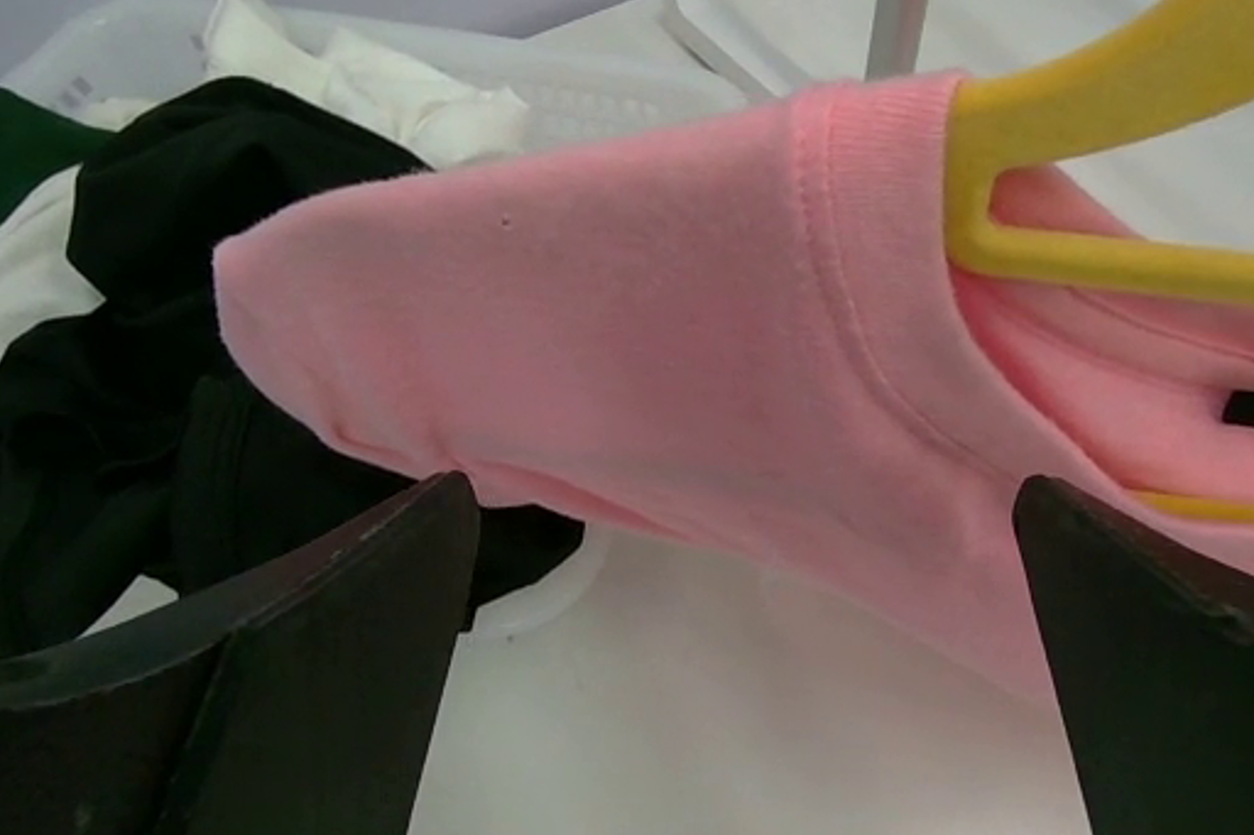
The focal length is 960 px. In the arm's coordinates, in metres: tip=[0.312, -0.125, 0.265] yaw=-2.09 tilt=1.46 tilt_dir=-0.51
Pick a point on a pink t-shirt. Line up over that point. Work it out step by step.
Pink t-shirt: at (704, 334)
Spot straight below the gripper: (782, 809)
Error right in the image ≈ -0.007 m
Error up in the image ≈ 0.022 m
Image right, in the arm's axes = (cos(yaw), sin(yaw)) = (cos(-2.09), sin(-2.09)) = (-0.496, -0.868)
Image up, in the arm's axes = (-sin(yaw), cos(yaw)) = (0.868, -0.496)
Move = error right × image right + error up × image up = -0.007 × (-0.496, -0.868) + 0.022 × (0.868, -0.496) = (0.023, -0.005) m
New position = tip + move = (0.312, -0.125) + (0.023, -0.005) = (0.335, -0.130) m
Length of the move = √(0.023² + (-0.005)²) = 0.024 m
Lined up before moving (within 0.02 m)? 0.024 ≥ 0.02, so no
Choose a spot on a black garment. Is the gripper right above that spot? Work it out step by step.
Black garment: at (84, 407)
Spot straight below the gripper: (782, 809)
Error right in the image ≈ -0.230 m
Error up in the image ≈ 0.101 m
Image right, in the arm's axes = (cos(yaw), sin(yaw)) = (cos(-2.09), sin(-2.09)) = (-0.496, -0.868)
Image up, in the arm's axes = (-sin(yaw), cos(yaw)) = (0.868, -0.496)
Move = error right × image right + error up × image up = -0.230 × (-0.496, -0.868) + 0.101 × (0.868, -0.496) = (0.202, 0.150) m
New position = tip + move = (0.312, -0.125) + (0.202, 0.150) = (0.514, 0.025) m
Length of the move = √(0.202² + 0.150²) = 0.252 m
Lined up (within 0.02 m)? 0.252 ≥ 0.02, so no
